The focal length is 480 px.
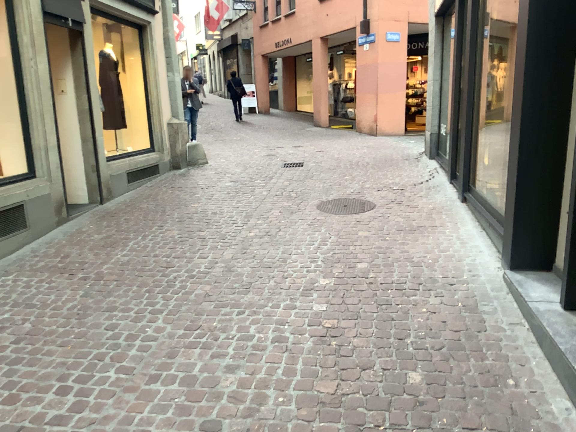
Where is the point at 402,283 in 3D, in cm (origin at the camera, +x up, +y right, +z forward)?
(-50, 88, 351)

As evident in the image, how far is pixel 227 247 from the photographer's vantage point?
4.53 m

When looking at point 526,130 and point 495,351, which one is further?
point 526,130

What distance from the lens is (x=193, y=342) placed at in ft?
9.59

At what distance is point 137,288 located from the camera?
3723 mm

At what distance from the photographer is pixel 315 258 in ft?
13.5

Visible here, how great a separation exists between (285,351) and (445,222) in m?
2.64

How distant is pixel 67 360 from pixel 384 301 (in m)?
2.03

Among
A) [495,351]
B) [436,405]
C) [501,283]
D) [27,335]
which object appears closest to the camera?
[436,405]

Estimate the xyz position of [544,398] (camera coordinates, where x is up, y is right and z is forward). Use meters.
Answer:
(-0.85, 1.23, 2.24)

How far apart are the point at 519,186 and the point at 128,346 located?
277cm

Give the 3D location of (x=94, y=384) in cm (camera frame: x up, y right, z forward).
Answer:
(-90, -101, 255)

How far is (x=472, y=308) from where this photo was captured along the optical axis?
3.08 metres

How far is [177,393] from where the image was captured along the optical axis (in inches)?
96.3

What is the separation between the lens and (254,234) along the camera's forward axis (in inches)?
192

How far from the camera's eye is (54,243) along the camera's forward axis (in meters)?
4.94

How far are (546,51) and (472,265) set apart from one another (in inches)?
62.7

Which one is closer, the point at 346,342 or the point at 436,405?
the point at 436,405

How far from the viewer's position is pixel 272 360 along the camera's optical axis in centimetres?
269

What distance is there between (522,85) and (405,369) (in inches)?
79.4

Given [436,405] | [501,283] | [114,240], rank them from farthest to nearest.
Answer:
[114,240], [501,283], [436,405]

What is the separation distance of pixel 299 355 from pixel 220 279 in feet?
4.26

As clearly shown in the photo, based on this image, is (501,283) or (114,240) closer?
(501,283)
